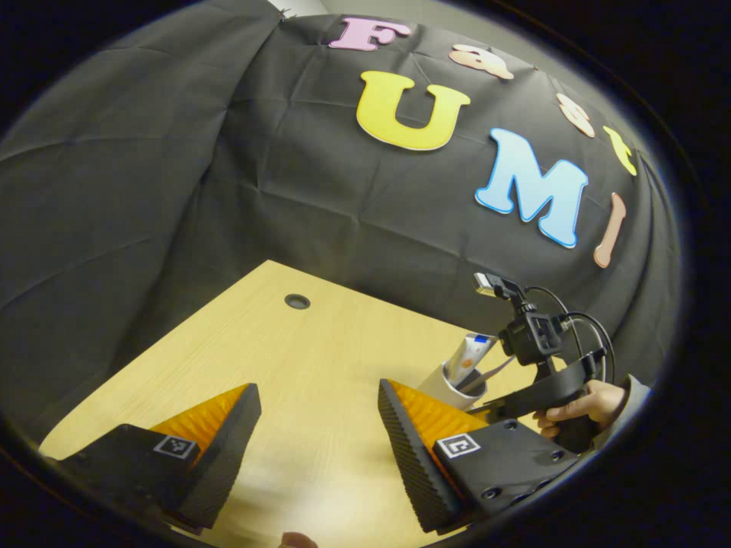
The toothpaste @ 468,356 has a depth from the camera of 289 mm.
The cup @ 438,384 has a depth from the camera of 303 mm.
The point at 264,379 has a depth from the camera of 327 mm.
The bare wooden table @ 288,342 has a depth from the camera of 428 mm.
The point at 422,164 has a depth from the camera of 672 mm.
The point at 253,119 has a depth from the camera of 668 mm.
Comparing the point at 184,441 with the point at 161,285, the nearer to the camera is the point at 184,441.
